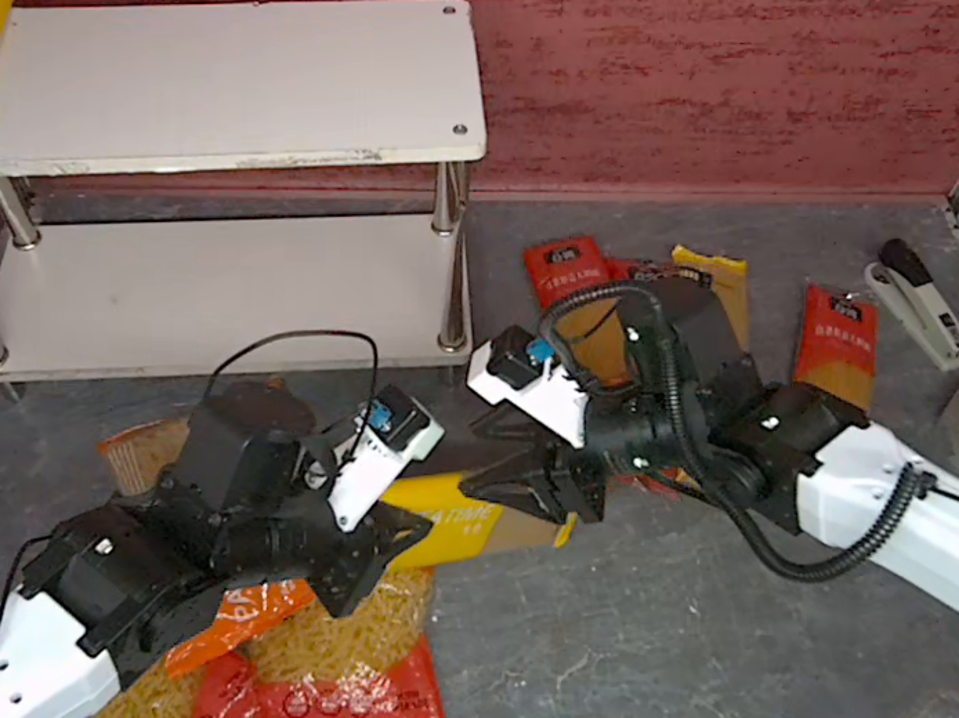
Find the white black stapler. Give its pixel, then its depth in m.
(894, 272), 1.117 m
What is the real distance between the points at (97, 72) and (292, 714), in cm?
56.1
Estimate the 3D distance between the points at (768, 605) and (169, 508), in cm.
59.0
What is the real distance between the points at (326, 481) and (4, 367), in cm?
49.1
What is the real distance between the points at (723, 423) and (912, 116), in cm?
71.8
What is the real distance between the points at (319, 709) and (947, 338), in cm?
74.4
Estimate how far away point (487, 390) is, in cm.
67.3
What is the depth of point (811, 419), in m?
0.600
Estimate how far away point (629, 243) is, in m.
1.211
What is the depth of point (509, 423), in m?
0.757
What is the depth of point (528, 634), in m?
0.897
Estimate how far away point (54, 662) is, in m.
0.482
